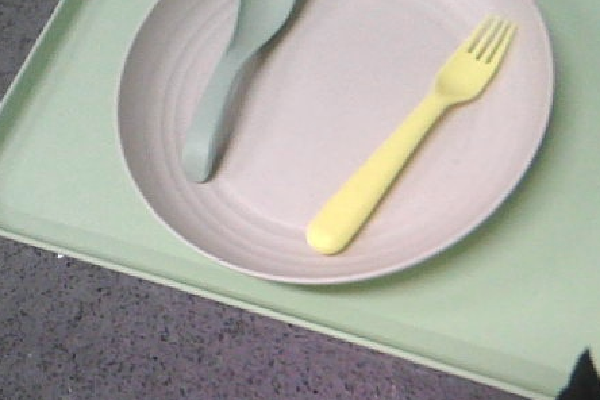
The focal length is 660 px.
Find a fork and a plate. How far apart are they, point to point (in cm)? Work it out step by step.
Fork: at (469, 69), depth ~ 36.3 cm
Plate: at (370, 35), depth ~ 38.3 cm
Offset across the image ~ 5.9 cm
Depth offset = 38.3 - 36.3 = 2.0 cm
Distance = sqrt(offset across the image**2 + depth offset**2) = sqrt(5.9**2 + 2.0**2) = 6.2 cm
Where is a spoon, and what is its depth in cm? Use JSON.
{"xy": [270, 2], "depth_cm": 38.4}
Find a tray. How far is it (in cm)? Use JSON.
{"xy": [580, 265], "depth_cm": 32.3}
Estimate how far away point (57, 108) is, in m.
0.394
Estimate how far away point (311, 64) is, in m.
0.380
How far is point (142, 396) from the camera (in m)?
0.328
